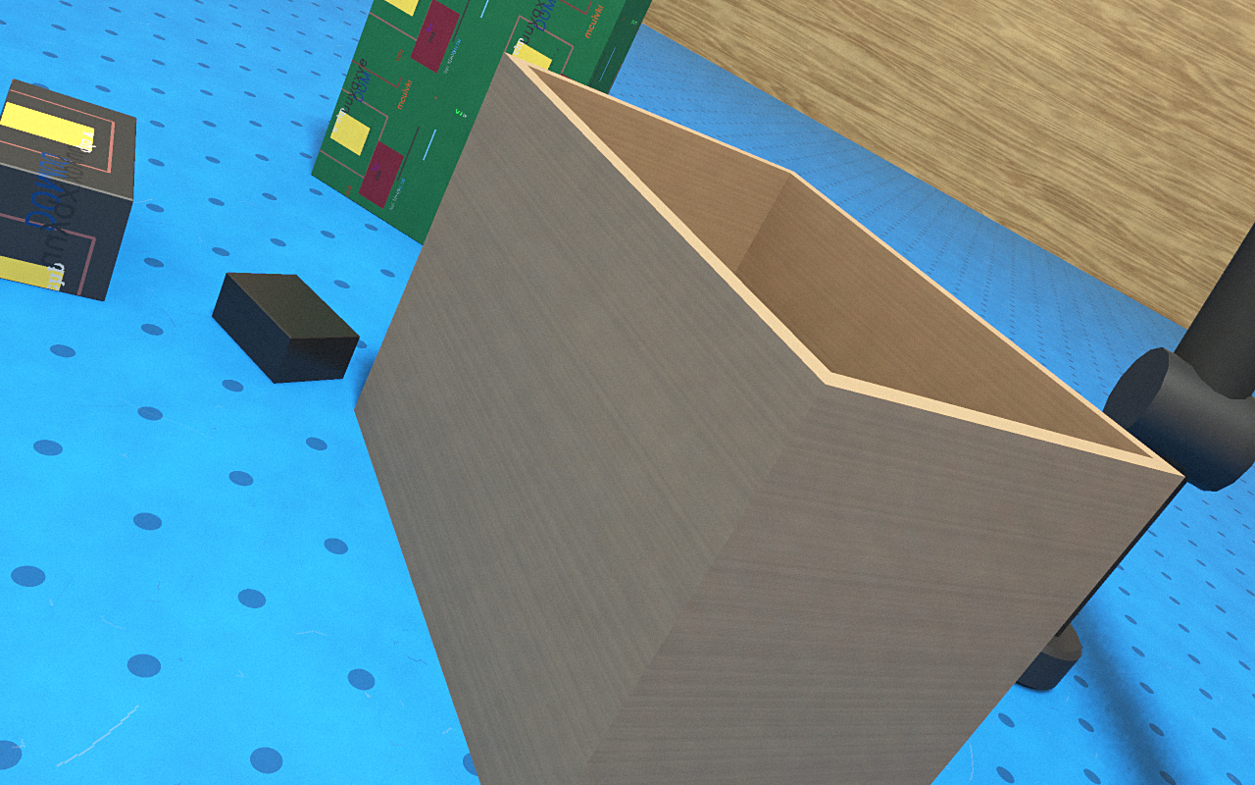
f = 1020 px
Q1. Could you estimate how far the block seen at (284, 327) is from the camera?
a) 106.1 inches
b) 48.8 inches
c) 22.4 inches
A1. c)

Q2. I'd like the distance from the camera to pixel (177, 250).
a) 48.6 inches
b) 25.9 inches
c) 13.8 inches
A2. b)

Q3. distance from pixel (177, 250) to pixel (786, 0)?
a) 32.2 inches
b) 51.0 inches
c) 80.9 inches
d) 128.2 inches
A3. d)

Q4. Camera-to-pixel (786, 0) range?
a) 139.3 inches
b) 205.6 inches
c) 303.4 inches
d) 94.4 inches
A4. a)

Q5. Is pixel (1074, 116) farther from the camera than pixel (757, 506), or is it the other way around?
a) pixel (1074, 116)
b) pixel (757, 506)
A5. a)

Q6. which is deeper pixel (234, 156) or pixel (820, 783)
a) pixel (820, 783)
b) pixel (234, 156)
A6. b)

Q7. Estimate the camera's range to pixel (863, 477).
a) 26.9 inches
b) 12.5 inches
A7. b)

